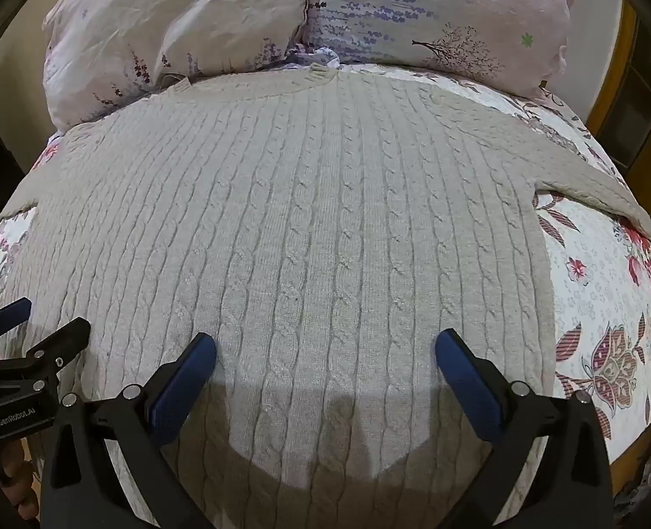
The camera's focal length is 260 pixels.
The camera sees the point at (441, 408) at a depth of 91 millimetres.
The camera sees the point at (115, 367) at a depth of 95 millimetres.
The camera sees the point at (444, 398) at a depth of 93 millimetres.
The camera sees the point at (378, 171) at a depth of 157 millimetres.
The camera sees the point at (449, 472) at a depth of 76 millimetres.
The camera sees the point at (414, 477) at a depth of 76 millimetres.
